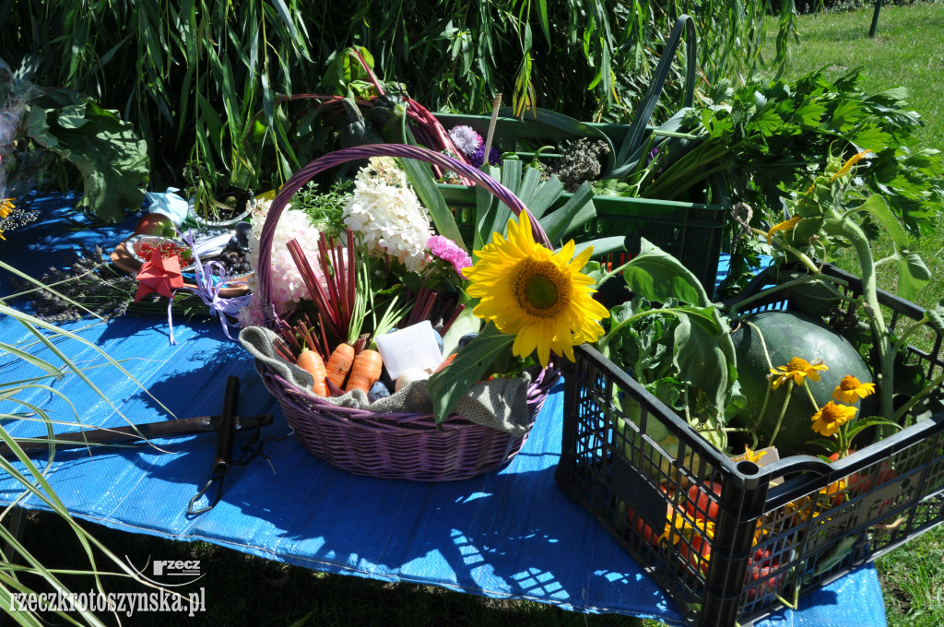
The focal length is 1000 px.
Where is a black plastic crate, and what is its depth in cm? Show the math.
Location: (612, 212)
Opposite edges: (436, 116), (722, 243)
Size in the image = sqrt((722 - 436)^2 + (243 - 116)^2) = 313 px
True size: about 49.0 cm
Distance = focal length * true size / size in the image = 1000 * 49.0 / 313 = 156.5 cm
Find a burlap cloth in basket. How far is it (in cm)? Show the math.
Location: (415, 395)
Opposite edges: (244, 347), (527, 415)
Size in the image = sqrt((527 - 244)^2 + (415 - 347)^2) = 291 px
True size: about 37.1 cm
Distance = focal length * true size / size in the image = 1000 * 37.1 / 291 = 127.5 cm
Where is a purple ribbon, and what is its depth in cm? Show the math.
Location: (213, 289)
Opposite edges: (187, 230), (232, 338)
Size in the image = sqrt((232 - 187)^2 + (338 - 230)^2) = 117 px
True size: about 20.2 cm
Distance = focal length * true size / size in the image = 1000 * 20.2 / 117 = 172.6 cm
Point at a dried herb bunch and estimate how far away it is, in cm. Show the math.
Location: (97, 291)
Opposite edges: (14, 284), (205, 307)
Size in the image = sqrt((205 - 14)^2 + (307 - 284)^2) = 192 px
True size: about 34.5 cm
Distance = focal length * true size / size in the image = 1000 * 34.5 / 192 = 179.7 cm
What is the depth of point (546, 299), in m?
1.171
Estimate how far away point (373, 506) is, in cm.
136.6
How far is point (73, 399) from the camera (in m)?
1.578
